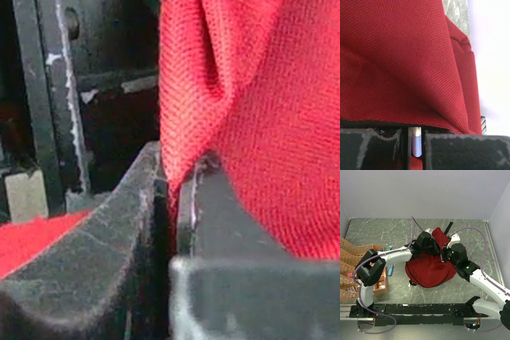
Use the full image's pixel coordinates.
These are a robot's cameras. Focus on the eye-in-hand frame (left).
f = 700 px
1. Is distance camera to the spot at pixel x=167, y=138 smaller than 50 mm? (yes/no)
No
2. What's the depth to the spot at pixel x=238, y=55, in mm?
150 mm
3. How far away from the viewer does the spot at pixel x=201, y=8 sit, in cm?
15.2 cm
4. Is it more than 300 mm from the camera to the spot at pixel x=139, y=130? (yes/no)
No
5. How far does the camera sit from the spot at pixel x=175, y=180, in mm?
127 mm
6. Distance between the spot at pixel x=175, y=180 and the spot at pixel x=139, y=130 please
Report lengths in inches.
1.5 in
